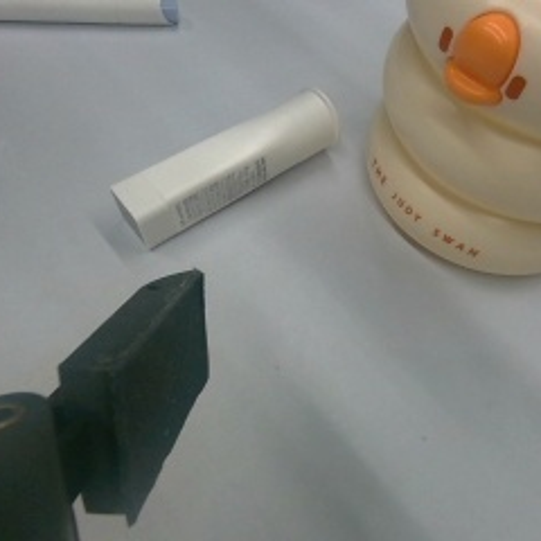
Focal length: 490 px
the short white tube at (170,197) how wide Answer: 24mm
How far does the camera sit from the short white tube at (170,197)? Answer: 164mm
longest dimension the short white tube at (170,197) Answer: 88mm
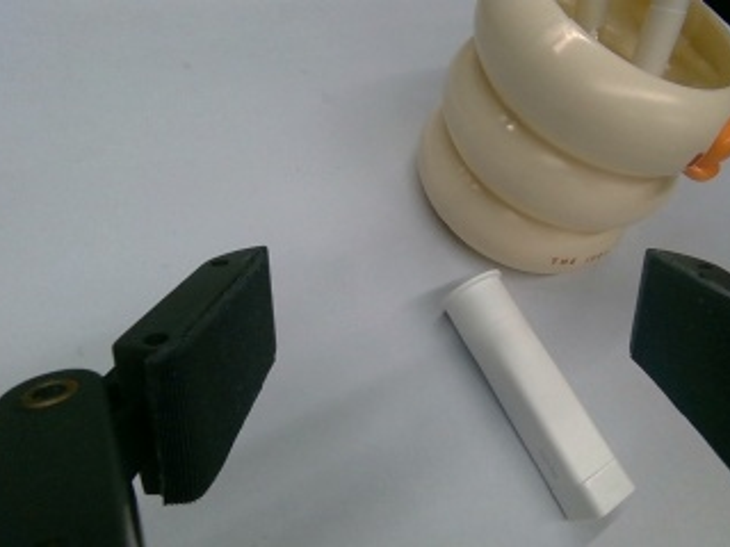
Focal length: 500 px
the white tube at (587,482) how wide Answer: 24mm
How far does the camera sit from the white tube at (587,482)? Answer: 157mm
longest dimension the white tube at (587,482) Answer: 86mm
